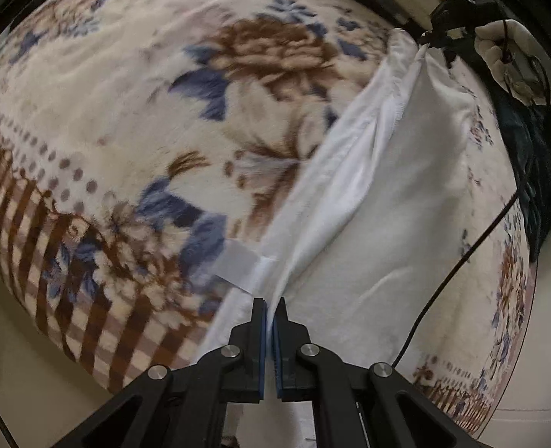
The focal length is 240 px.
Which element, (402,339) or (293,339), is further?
(402,339)

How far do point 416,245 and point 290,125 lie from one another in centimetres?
15.7

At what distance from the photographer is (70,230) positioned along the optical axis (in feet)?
0.404

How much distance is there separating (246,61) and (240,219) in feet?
0.492

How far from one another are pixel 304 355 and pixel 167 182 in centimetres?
13.9

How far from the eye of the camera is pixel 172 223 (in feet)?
0.483

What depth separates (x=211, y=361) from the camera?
0.214 ft

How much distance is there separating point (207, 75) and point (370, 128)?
0.154 meters

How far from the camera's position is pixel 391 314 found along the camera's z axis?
17.4 centimetres

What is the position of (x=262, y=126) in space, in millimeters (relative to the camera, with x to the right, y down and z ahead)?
(-10, -78, 175)

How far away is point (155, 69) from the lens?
0.516 ft

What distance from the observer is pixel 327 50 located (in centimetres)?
20.8

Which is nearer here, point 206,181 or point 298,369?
point 298,369

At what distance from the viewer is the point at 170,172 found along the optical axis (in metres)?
0.151

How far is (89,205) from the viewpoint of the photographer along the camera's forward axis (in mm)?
130

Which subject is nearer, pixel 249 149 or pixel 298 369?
pixel 298 369

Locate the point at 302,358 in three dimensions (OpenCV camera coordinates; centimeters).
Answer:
(1.0, 4.4, 6.8)

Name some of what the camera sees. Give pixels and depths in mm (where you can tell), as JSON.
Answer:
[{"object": "thin black cable", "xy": [445, 281]}, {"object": "floral blanket", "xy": [119, 109], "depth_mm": 145}]
